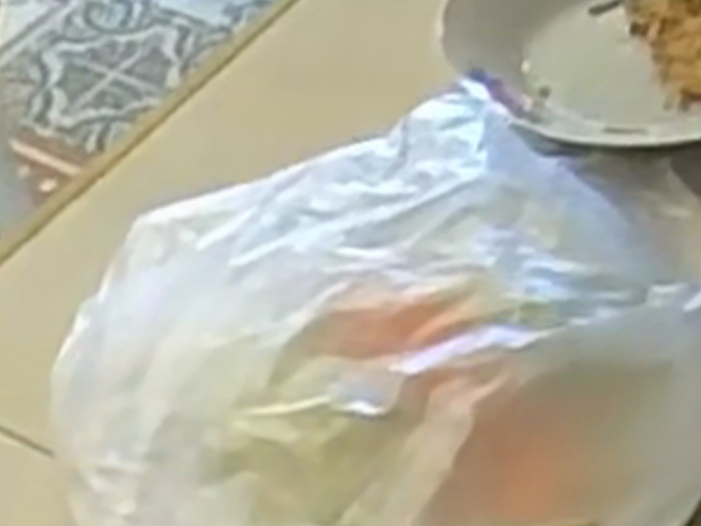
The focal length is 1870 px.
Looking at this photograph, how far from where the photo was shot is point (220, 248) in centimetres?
81.2

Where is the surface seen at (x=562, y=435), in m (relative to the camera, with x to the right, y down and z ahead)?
(0.082, 0.067, 0.720)

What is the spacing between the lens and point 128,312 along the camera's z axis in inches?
32.30

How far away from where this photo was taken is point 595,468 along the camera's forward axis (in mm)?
723

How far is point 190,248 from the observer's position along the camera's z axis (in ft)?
2.746

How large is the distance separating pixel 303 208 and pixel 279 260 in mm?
36

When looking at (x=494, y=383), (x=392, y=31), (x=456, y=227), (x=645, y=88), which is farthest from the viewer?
(x=392, y=31)

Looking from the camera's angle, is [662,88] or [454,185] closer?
[454,185]

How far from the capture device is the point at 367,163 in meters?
0.837

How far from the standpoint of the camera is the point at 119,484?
742 mm

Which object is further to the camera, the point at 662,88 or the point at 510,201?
the point at 662,88

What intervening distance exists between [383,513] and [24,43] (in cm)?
203.1

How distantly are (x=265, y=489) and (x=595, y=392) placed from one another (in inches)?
5.21

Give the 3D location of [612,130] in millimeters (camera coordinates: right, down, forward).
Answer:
(128, -64, 905)

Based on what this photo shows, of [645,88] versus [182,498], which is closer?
[182,498]

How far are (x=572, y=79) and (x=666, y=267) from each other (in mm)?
172

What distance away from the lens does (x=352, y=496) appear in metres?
0.717

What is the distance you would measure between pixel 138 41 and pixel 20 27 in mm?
181

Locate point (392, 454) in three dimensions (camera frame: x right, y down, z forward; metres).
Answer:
(0.016, 0.073, 0.717)

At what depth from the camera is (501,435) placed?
2.333 ft

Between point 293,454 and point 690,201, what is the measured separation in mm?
254

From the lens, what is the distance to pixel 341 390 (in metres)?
0.726

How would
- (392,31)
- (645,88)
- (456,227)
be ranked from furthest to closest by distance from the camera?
1. (392,31)
2. (645,88)
3. (456,227)
